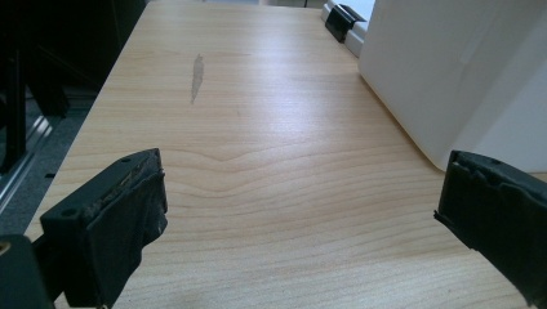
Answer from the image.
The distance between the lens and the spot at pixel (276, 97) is 27.1 centimeters.
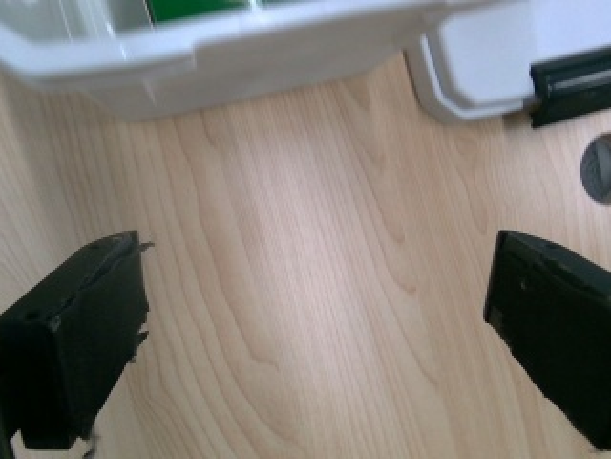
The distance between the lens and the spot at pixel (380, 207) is 25.3 centimeters.
